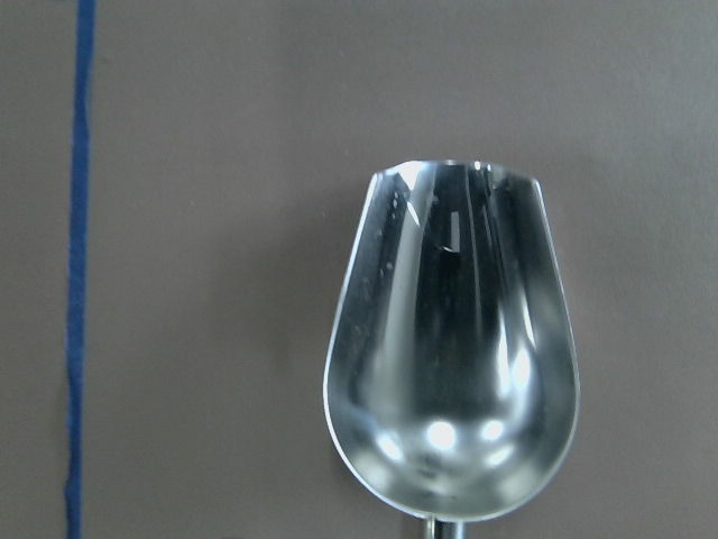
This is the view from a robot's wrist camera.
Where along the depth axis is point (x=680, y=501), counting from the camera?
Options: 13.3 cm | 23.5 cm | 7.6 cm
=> 23.5 cm
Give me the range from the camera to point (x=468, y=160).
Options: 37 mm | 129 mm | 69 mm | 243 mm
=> 243 mm
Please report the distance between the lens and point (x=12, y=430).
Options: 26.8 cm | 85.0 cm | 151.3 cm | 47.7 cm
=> 26.8 cm
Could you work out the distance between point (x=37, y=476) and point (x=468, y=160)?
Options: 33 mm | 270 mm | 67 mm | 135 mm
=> 270 mm
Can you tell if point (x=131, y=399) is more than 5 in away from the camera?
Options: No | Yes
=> Yes
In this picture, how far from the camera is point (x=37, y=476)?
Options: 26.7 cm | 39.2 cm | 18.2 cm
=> 26.7 cm
